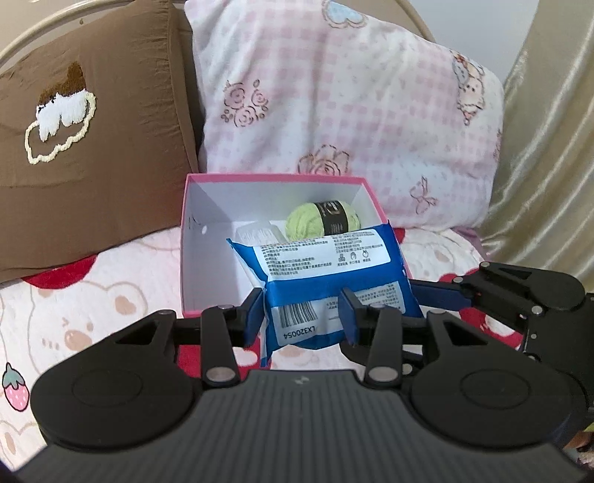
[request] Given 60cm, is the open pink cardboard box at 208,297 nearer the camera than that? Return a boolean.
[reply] True
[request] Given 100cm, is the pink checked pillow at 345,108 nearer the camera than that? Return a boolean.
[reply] True
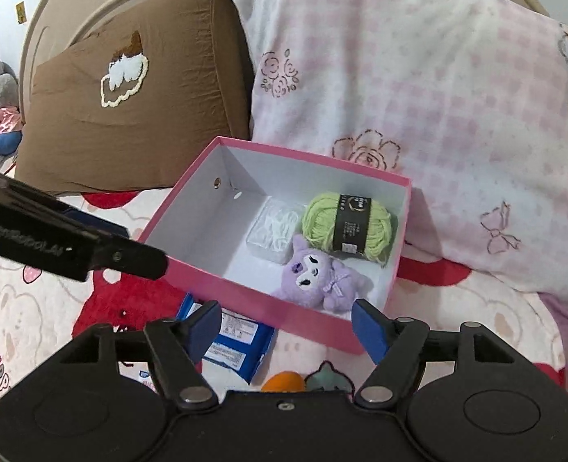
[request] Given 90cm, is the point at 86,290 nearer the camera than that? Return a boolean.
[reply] True
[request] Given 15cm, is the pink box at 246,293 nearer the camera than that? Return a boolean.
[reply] False
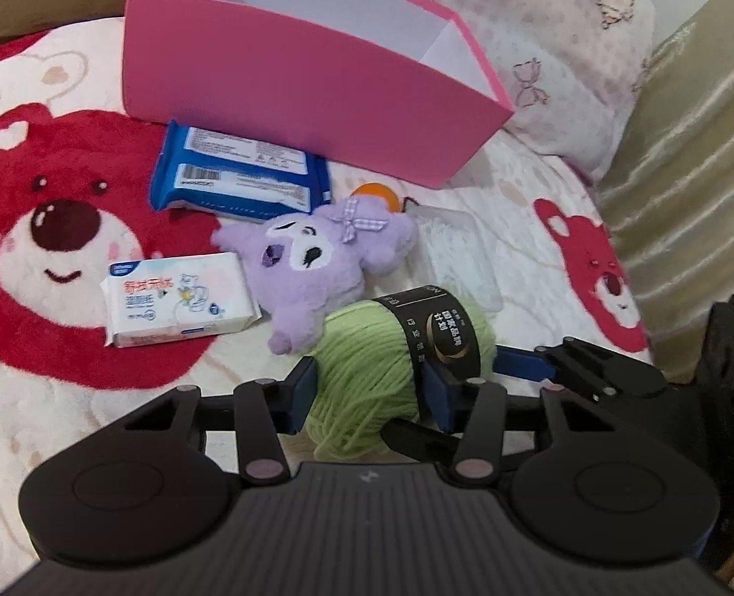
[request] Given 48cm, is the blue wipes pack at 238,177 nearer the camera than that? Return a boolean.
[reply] True
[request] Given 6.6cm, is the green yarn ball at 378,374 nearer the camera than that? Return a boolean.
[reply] False
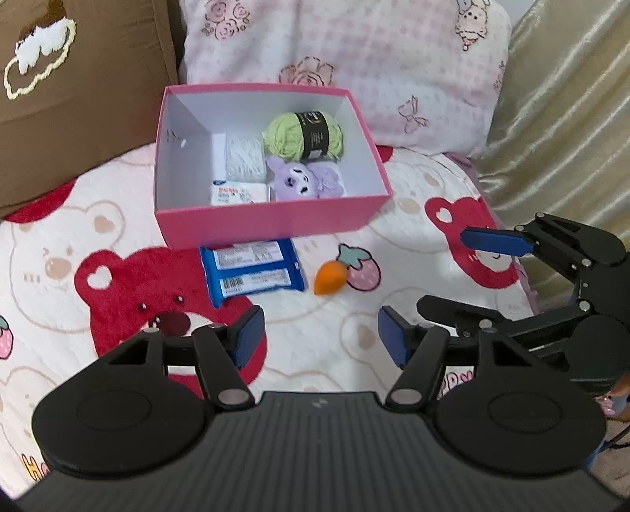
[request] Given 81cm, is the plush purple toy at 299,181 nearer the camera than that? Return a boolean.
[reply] True
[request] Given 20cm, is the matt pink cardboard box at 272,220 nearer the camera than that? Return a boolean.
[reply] False
